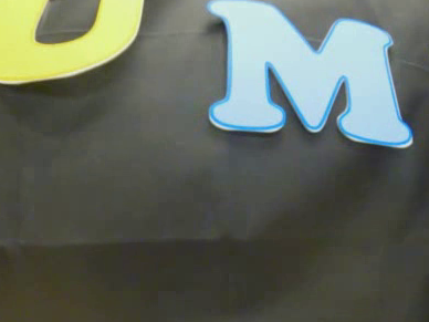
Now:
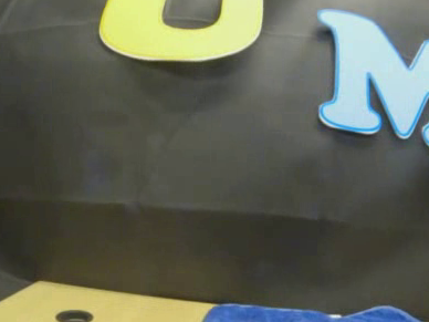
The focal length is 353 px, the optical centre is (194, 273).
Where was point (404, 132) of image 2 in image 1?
[314, 124]
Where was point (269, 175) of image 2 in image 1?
[157, 194]
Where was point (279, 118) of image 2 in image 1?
[167, 128]
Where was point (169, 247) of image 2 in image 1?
[59, 285]
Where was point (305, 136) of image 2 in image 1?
[198, 144]
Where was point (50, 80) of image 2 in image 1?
out of view
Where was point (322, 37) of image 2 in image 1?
[213, 30]
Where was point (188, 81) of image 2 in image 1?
[65, 100]
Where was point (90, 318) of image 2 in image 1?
out of view
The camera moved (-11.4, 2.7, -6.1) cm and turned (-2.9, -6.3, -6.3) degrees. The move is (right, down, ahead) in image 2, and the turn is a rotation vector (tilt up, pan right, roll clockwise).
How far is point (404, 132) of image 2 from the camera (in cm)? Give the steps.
Same point in image 1: (314, 124)
Lens distortion: too large to triangulate
Estimated depth ~ 55.2 cm
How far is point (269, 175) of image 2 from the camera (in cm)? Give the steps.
Same point in image 1: (157, 194)
Lens distortion: too large to triangulate
Estimated depth ~ 59.0 cm
